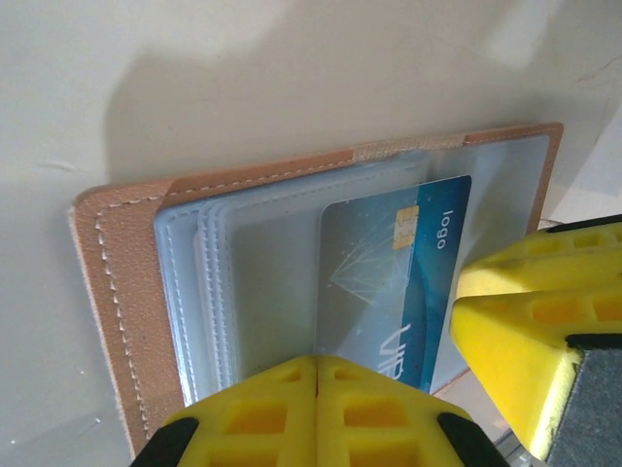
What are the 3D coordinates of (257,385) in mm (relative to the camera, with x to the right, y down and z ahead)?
(-11, 30, 75)

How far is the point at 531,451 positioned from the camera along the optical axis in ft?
0.305

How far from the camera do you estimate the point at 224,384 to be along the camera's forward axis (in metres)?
0.085

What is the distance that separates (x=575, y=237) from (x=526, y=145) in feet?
0.114

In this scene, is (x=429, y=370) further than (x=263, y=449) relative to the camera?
Yes

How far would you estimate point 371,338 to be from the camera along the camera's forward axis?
10.9cm

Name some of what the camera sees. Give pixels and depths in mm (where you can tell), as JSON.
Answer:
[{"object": "clear sleeve", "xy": [254, 282]}, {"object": "card holder", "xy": [115, 293], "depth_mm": 69}, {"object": "blue credit card", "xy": [389, 277], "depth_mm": 106}]

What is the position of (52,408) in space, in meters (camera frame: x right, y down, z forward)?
(-0.050, 0.034, 0.073)

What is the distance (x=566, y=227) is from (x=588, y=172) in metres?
0.077

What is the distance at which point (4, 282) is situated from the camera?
6.1 centimetres

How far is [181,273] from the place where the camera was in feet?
0.236

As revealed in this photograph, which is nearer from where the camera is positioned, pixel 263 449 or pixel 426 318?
pixel 263 449

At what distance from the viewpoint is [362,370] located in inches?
3.19

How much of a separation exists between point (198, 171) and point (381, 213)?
0.149 feet

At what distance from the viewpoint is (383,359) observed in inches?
4.58

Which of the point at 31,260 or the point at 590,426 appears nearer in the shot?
the point at 31,260

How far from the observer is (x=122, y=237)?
0.218ft

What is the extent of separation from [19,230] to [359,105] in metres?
0.071
